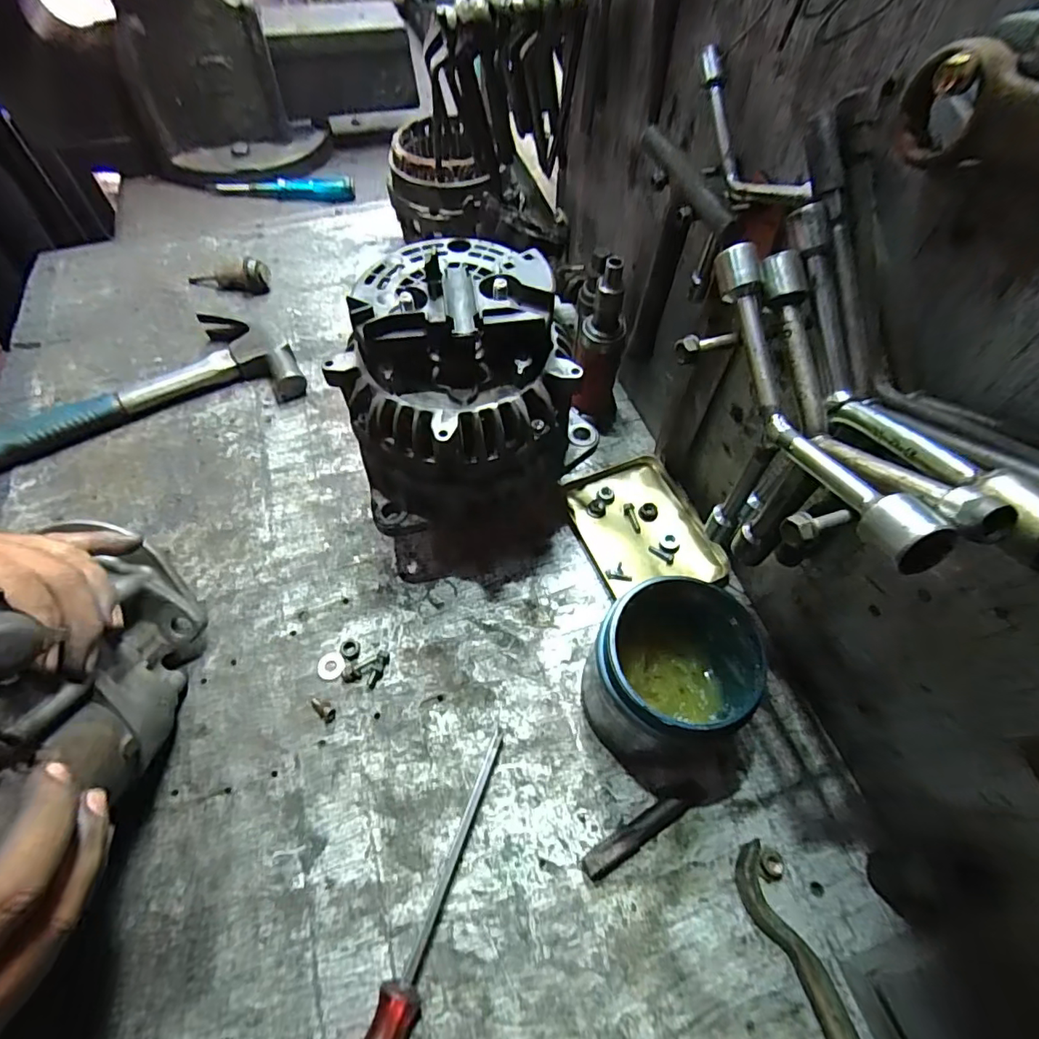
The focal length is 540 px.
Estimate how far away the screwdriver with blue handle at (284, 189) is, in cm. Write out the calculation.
Edge pixels: (213, 190), (355, 190)
True span ~ 20.0 cm
Apparent span = 355 - 213 = 142 px
Depth = focal length * true span / apparent span = 540 * 20.0 / 142 = 76.1 cm
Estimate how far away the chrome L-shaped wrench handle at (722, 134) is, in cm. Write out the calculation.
Edge pixels: (702, 48), (808, 203)
True span ~ 9.9 cm
Apparent span = sqrt((808 - 702)**2 + (203 - 48)**2) = 188 px
Depth = focal length * true span / apparent span = 540 * 9.9 / 188 = 28.4 cm
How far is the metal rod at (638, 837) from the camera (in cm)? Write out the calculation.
Edge pixels: (584, 874), (678, 800)
True span ~ 7.2 cm
Apparent span = sqrt((678 - 584)**2 + (874 - 800)**2) = 120 px
Depth = focal length * true span / apparent span = 540 * 7.2 / 120 = 32.4 cm
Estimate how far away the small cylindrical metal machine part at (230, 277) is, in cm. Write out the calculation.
Edge pixels: (188, 278), (270, 290)
True span ~ 9.2 cm
Apparent span = sqrt((270 - 188)**2 + (290 - 278)**2) = 83 px
Depth = focal length * true span / apparent span = 540 * 9.2 / 83 = 59.9 cm
